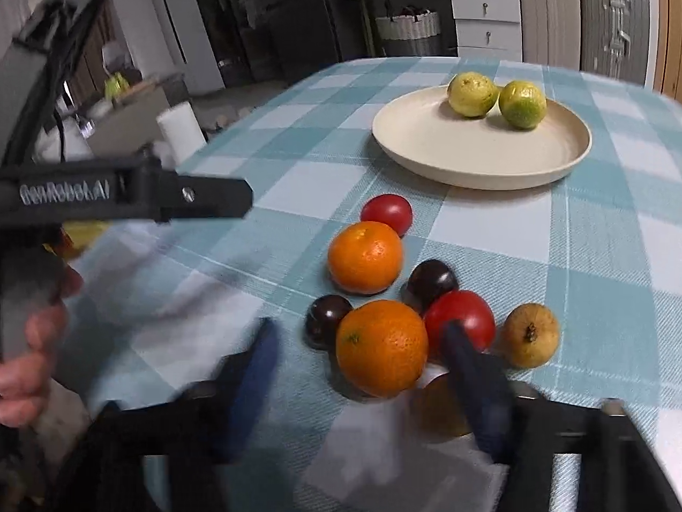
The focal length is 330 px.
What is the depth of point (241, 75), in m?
2.371
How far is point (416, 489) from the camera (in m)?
0.103
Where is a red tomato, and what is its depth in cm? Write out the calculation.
Location: (390, 209)
Opposite edges: (366, 202), (412, 220)
Size in the image = √((412 − 366)² + (220 − 202)²) = 49 px
Physical size ≈ 2.9 cm
Distance from the camera = focal length × physical size / size in the image = 330 × 2.9 / 49 = 19.5 cm
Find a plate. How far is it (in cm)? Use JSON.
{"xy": [444, 146], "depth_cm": 27.8}
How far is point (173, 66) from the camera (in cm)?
255.8
